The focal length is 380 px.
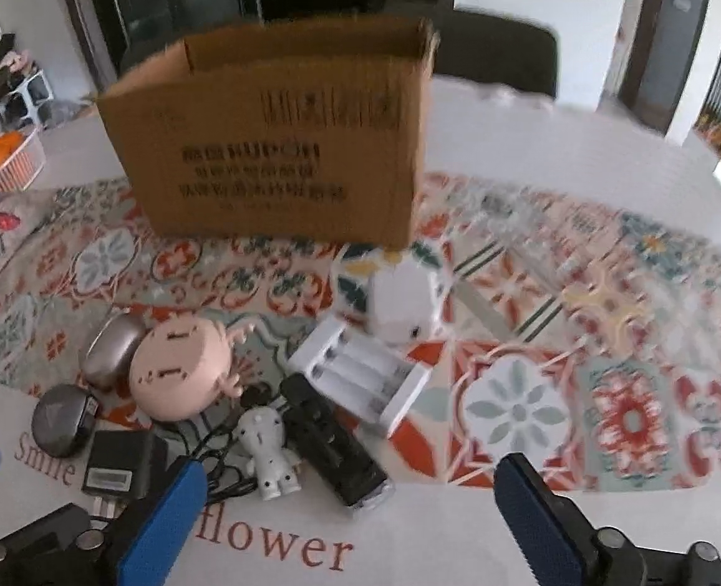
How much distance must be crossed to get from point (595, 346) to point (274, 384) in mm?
228

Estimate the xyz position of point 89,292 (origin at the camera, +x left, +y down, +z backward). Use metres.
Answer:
(0.247, -0.010, -0.290)

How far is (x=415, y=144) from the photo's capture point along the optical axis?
0.729 feet

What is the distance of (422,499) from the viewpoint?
0.609ft

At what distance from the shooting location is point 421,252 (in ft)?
0.98

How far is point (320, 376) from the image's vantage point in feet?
0.74

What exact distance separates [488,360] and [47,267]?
0.44 m

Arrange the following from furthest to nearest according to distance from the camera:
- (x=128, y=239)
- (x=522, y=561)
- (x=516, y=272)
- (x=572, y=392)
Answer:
1. (x=128, y=239)
2. (x=516, y=272)
3. (x=572, y=392)
4. (x=522, y=561)

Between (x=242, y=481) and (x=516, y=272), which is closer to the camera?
(x=242, y=481)

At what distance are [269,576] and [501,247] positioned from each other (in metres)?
0.29

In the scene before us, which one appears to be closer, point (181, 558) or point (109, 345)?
point (181, 558)

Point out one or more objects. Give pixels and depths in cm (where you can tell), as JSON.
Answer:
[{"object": "basket", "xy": [0, 163]}, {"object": "white spotted figurine", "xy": [272, 453], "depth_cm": 18.4}, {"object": "pink round gadget", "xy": [178, 372], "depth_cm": 19.9}, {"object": "white battery charger", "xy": [362, 375], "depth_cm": 22.6}, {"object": "black power adapter", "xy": [116, 465], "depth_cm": 16.7}, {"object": "open cardboard box", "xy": [281, 154], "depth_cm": 23.8}]

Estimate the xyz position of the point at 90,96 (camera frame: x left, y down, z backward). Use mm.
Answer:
(1284, -1030, -1360)

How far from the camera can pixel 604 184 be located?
37.7 cm

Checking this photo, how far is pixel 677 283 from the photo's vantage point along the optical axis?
0.28m

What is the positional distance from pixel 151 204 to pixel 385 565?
0.32 m

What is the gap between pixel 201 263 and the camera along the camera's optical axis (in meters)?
0.30

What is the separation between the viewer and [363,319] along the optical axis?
26.0 centimetres
